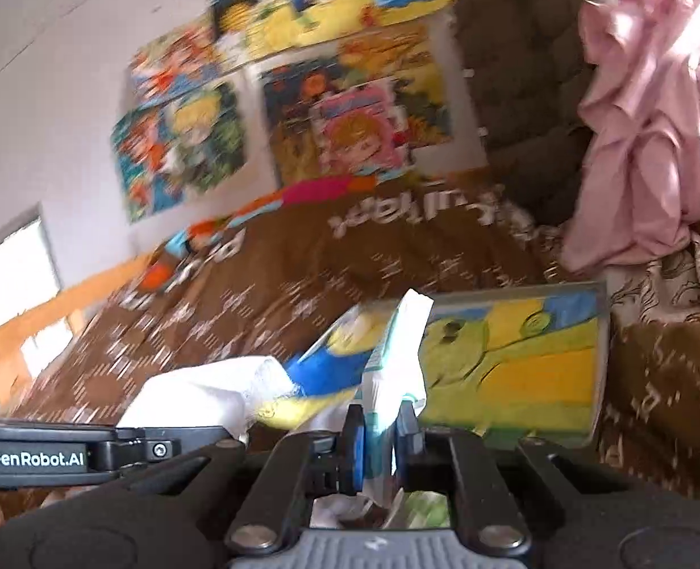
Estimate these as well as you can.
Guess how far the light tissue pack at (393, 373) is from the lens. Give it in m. Depth: 0.133 metres.
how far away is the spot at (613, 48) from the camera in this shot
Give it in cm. Somewhere near 43.8 centimetres.
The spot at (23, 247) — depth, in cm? 147.6 centimetres, roughly.
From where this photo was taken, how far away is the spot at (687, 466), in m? 0.185 metres.
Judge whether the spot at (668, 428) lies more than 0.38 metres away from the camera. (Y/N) N.
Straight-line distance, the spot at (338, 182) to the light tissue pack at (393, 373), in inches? Looks like 30.7 inches.
